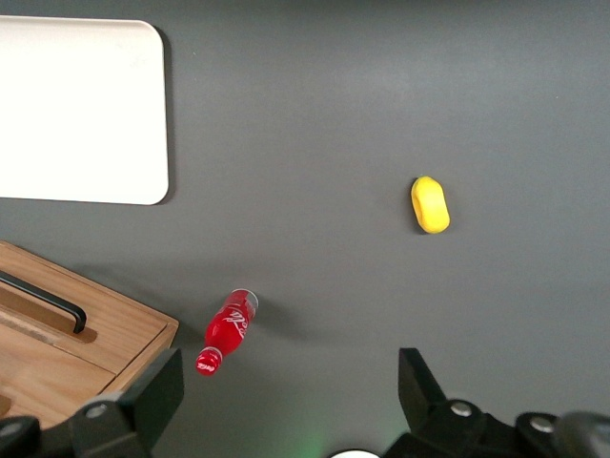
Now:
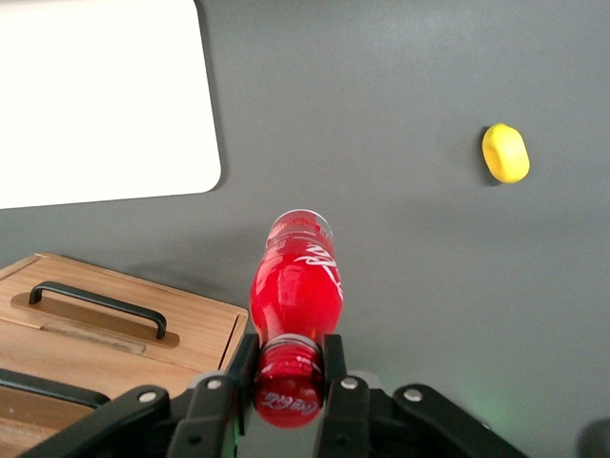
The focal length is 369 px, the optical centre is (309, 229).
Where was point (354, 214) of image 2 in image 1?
[287, 243]
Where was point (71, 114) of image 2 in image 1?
[43, 120]
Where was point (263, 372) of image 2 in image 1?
moved
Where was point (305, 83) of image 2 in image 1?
[252, 119]
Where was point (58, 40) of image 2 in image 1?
[42, 57]
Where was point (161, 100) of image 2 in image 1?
[123, 118]
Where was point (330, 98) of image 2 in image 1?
[273, 135]
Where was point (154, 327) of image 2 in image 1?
[73, 322]
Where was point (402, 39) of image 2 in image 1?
[343, 91]
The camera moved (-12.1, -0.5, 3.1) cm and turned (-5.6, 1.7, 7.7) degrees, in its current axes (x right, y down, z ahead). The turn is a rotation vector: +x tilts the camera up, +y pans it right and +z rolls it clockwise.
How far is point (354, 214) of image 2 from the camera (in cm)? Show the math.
Match in image 1: (287, 243)
Lens distortion: small
Corrected for the turn = (287, 243) rotated by (5.6, -1.7, -7.7) degrees = (276, 211)
Disparity in x = 276 - 354 = -78 px
Pixels from centre = 276 - 309 = -33 px
Depth = (focal length × move right - pixels from centre × move ahead) / disparity = (369 × (-12.1) - (-33) × 3.1) / (-78) = (-4464.9 - (-102.3)) / (-78) = -4362.6 / (-78) = 55.9 cm
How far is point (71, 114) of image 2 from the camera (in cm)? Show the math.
Match in image 1: (43, 120)
Lens distortion: small
Corrected for the turn = (43, 120) rotated by (5.6, -1.7, -7.7) degrees = (2, 117)
Disparity in x = 2 - 71 = -69 px
Pixels from centre = 2 - 309 = -307 px
Depth = (focal length × move right - pixels from centre × move ahead) / disparity = (369 × (-12.1) - (-307) × 3.1) / (-69) = (-4464.9 - (-951.7)) / (-69) = -3513.2 / (-69) = 50.9 cm
